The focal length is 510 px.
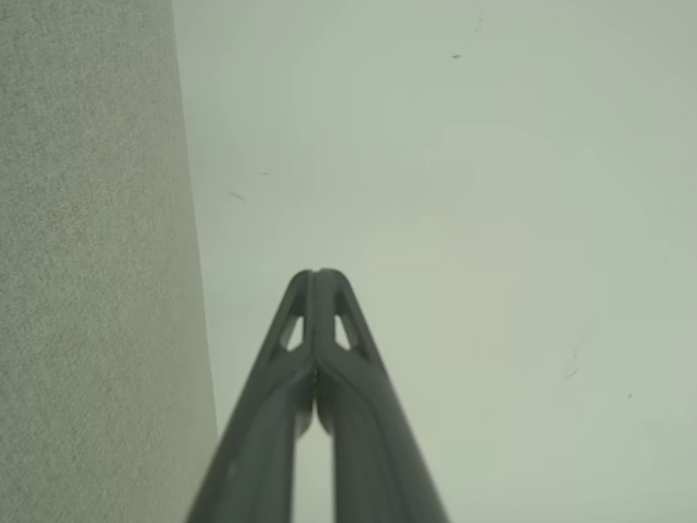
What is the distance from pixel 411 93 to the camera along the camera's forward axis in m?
0.54

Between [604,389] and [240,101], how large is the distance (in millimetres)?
603

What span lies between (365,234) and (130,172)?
438 millimetres

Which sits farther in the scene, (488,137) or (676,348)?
(676,348)

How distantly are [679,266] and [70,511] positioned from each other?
0.67 m

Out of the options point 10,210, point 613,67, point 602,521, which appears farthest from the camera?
point 602,521

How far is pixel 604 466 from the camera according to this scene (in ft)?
2.56

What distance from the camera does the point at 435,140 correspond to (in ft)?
1.85

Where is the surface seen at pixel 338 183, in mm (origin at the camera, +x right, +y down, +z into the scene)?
(-13, -93, 600)

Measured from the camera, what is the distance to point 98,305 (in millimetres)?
199

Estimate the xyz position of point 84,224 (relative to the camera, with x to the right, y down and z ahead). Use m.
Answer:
(-0.100, -0.014, 0.181)

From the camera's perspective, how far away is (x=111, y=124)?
0.621 feet

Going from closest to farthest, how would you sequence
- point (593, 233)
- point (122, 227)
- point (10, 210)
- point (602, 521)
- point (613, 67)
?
point (10, 210), point (122, 227), point (613, 67), point (593, 233), point (602, 521)

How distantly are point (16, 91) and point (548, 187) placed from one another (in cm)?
55.5

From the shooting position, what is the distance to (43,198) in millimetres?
155

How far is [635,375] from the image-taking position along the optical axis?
0.70 metres

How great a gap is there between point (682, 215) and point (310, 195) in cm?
42.2

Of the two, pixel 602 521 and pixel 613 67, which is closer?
pixel 613 67

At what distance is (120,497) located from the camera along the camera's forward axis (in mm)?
242

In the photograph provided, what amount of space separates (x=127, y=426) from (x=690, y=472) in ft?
2.76

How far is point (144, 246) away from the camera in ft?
0.78

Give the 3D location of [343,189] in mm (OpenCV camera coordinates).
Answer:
(-7, -86, 602)

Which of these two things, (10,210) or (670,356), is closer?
(10,210)
